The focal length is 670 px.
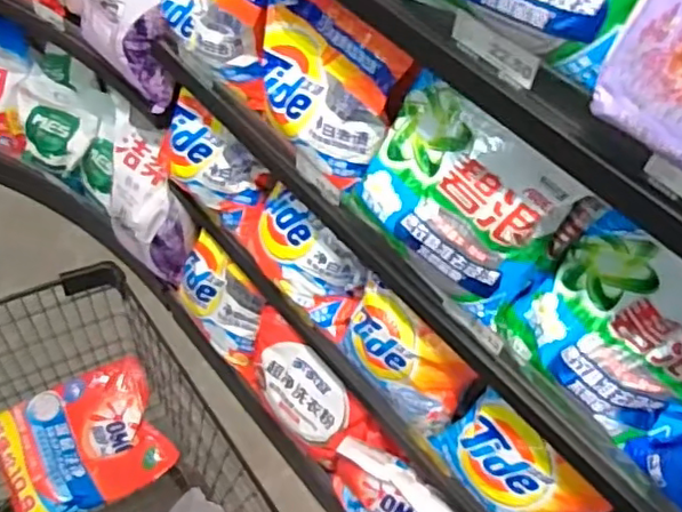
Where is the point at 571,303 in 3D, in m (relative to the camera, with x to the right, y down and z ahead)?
(0.247, 0.052, 0.744)

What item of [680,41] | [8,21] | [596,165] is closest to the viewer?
[680,41]

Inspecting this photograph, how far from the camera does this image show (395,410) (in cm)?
107.1

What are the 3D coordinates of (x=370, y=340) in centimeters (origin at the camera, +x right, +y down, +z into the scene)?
(4.3, 12.8, 101.6)

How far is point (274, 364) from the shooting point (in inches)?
52.56

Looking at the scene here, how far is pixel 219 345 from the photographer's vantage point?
147.9cm

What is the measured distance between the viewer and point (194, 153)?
123.1cm

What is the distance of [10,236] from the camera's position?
2.070 metres

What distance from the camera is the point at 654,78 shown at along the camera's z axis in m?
0.485

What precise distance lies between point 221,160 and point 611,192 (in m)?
0.767

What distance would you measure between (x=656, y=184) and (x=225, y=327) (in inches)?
41.24

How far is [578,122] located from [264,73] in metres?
0.495

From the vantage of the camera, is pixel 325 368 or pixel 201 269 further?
pixel 201 269

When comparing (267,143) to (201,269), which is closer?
(267,143)

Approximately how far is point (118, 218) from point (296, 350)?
568 mm

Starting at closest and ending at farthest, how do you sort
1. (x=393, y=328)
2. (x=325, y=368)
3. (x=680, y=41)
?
(x=680, y=41)
(x=393, y=328)
(x=325, y=368)

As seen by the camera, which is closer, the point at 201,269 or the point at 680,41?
the point at 680,41

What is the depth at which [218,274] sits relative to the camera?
4.604 feet

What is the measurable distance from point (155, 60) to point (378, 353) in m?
0.644

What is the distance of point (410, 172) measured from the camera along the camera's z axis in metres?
0.789

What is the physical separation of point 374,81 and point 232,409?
1.055m

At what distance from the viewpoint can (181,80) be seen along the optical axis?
1.166m

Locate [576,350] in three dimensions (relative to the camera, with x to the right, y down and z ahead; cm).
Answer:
(24.8, 10.1, 73.0)
